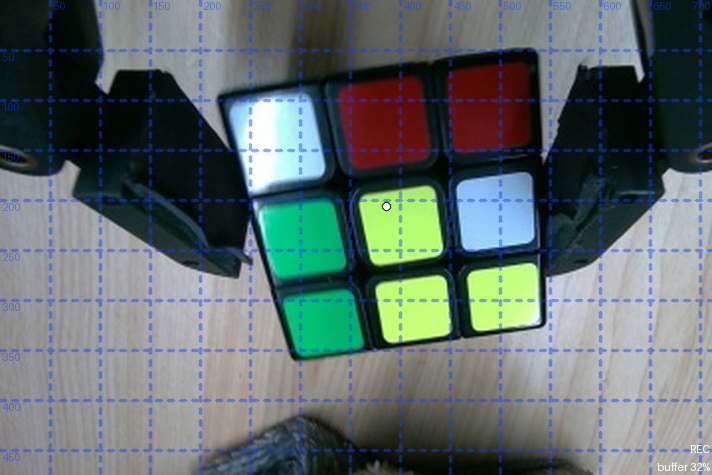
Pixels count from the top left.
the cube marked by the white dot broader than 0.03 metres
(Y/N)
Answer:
Y
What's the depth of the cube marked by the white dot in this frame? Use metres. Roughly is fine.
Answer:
0.09 metres
